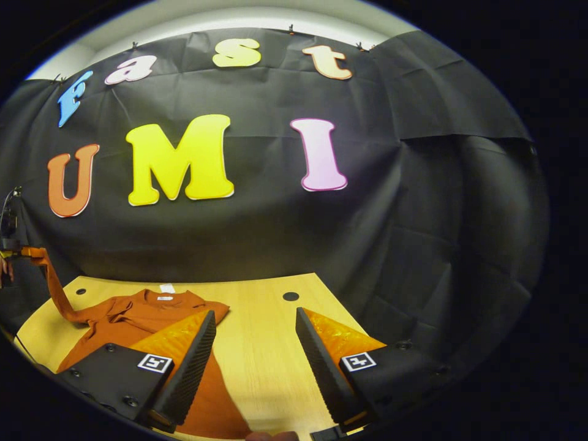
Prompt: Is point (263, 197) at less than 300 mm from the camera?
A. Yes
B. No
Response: B.

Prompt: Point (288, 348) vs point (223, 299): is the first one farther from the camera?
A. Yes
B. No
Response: B.

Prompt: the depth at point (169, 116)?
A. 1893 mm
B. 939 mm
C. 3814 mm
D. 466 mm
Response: D.

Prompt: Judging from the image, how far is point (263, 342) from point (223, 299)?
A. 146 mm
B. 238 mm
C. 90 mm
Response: B.

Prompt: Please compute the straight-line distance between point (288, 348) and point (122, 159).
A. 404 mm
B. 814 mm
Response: B.

